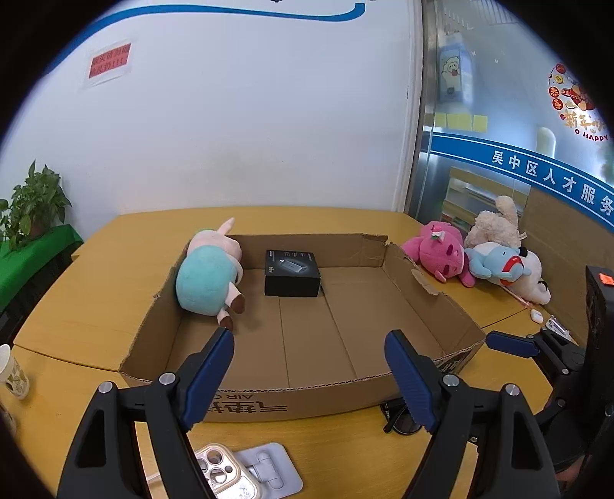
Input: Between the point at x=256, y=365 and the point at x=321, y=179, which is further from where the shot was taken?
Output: the point at x=321, y=179
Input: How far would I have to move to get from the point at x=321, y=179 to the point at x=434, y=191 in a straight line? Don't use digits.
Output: fifty-four centimetres
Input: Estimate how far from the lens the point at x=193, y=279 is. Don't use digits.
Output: thirty centimetres
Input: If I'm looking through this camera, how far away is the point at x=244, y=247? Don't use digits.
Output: forty-seven centimetres
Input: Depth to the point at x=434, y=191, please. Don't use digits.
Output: ninety-five centimetres
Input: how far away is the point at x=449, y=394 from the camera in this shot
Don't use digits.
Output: six centimetres
